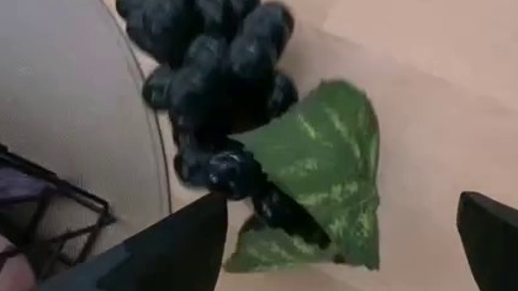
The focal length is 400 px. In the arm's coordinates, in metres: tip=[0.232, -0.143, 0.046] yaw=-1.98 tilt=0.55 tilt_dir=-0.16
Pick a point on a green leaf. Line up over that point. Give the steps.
Green leaf: at (320, 169)
Spot straight below the gripper: (353, 207)
Error right in the image ≈ -0.009 m
Error up in the image ≈ 0.011 m
Image right, in the arm's axes = (cos(yaw), sin(yaw)) = (cos(-1.98), sin(-1.98)) = (-0.398, -0.917)
Image up, in the arm's axes = (-sin(yaw), cos(yaw)) = (0.917, -0.398)
Move = error right × image right + error up × image up = -0.009 × (-0.398, -0.917) + 0.011 × (0.917, -0.398) = (0.014, 0.004) m
Target = tip + move = (0.232, -0.143) + (0.014, 0.004) = (0.246, -0.139) m
Length of the move = √(0.014² + 0.004²) = 0.015 m
Lined up before moving (within 0.02 m)? 0.015 < 0.02, so yes
